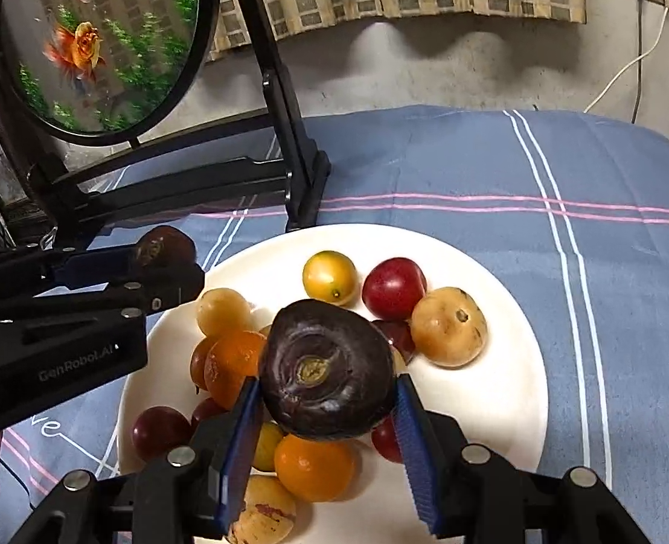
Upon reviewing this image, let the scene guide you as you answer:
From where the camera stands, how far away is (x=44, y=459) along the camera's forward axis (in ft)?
0.69

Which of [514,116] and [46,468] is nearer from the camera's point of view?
[46,468]

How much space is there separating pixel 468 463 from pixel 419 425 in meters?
0.02

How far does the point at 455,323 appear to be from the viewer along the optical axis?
19.3 cm

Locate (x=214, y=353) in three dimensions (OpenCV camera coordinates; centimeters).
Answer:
(-6.7, 4.5, 19.7)

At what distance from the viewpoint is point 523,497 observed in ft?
0.21

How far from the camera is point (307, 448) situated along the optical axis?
0.16 metres

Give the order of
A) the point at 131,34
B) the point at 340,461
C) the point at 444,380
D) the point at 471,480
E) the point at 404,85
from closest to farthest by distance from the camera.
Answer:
the point at 471,480, the point at 340,461, the point at 444,380, the point at 131,34, the point at 404,85

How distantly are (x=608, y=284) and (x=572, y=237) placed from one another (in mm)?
50

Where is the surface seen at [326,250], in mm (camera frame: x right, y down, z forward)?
(-6, -15, 254)

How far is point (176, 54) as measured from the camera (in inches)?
10.49

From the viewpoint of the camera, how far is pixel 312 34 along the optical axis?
0.80 m

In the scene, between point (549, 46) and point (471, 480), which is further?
point (549, 46)

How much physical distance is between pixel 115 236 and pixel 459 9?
79.7cm

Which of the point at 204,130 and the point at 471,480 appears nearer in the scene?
the point at 471,480

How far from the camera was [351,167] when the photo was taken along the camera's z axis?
38.6 centimetres

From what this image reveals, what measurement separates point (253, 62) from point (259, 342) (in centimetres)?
92.0

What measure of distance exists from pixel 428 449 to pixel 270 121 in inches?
11.66

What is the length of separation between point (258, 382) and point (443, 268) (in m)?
0.16

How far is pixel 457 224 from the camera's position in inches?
11.09

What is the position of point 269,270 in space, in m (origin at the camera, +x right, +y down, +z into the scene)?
(-0.050, -0.001, 0.282)

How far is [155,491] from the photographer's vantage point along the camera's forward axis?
0.192 ft

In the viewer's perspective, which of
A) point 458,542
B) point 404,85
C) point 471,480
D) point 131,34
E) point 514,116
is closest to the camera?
point 471,480
